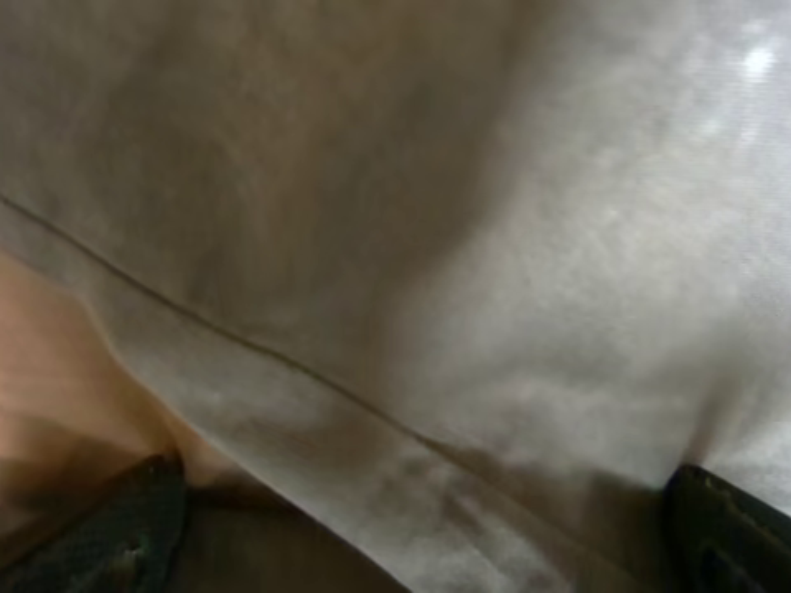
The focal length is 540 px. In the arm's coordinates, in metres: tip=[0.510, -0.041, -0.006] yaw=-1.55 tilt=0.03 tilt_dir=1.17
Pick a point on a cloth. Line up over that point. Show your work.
Cloth: pixel (503, 249)
Where the gripper would land: (421, 487)
Offset right in the picture ≈ 0.011 m
Offset up in the picture ≈ 0.045 m
Picture right, in the arm's axes = (cos(yaw), sin(yaw)) = (cos(-1.55), sin(-1.55)) = (0.021, -1.000)
Picture up, in the arm's axes = (-sin(yaw), cos(yaw)) = (1.000, 0.021)
Move = offset right × picture right + offset up × picture up = 0.011 × (0.021, -1.000) + 0.045 × (1.000, 0.021) = (0.045, -0.010) m
Target = tip + move = (0.510, -0.041) + (0.045, -0.010) = (0.555, -0.051) m
Length of the move = √(0.045² + (-0.010)²) = 0.046 m
Lined up to begin with (within 0.02 m)? 0.046 ≥ 0.02, so no
